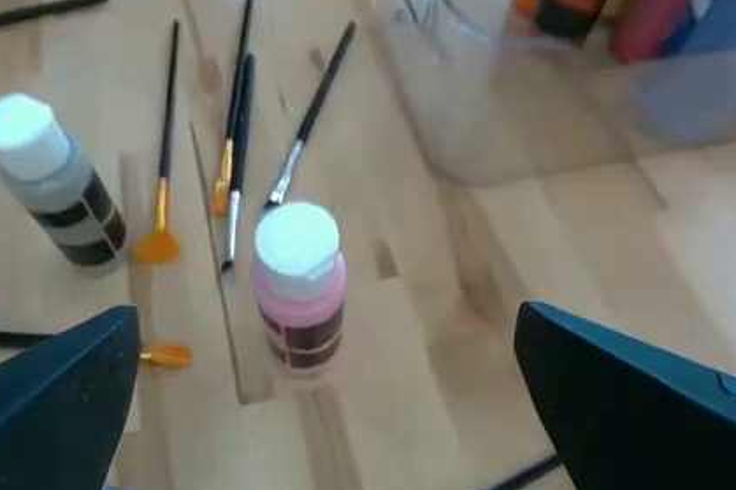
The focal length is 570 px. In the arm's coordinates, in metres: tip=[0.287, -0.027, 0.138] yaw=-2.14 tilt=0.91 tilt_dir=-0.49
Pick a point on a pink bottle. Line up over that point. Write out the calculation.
Pink bottle: at (299, 283)
Going straight down, the gripper lands at: (350, 468)
Offset right in the picture ~ -0.012 m
Offset up in the picture ~ 0.039 m
Picture right, in the arm's axes = (cos(yaw), sin(yaw)) = (cos(-2.14), sin(-2.14)) = (-0.539, -0.842)
Picture up, in the arm's axes = (-sin(yaw), cos(yaw)) = (0.842, -0.539)
Move = offset right * picture right + offset up * picture up = -0.012 * (-0.539, -0.842) + 0.039 * (0.842, -0.539) = (0.039, -0.011) m
Goal = tip + move = (0.287, -0.027) + (0.039, -0.011) = (0.326, -0.038) m
Length of the move = sqrt(0.039**2 + (-0.011)**2) = 0.041 m
Already lined up (within 0.02 m)? 0.041 >= 0.02, so no
